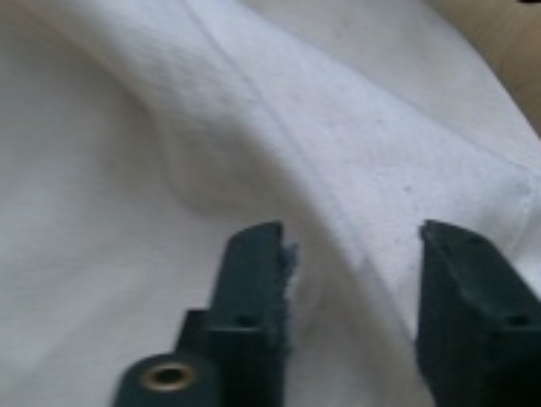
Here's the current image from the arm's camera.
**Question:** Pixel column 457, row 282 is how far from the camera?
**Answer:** about 87 mm

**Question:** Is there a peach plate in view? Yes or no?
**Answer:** no

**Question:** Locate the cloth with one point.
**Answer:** column 106, row 139

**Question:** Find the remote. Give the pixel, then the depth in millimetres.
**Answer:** remote not found

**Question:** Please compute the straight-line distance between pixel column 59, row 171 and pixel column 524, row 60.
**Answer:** about 192 mm

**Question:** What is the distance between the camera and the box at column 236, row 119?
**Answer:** no box in this image

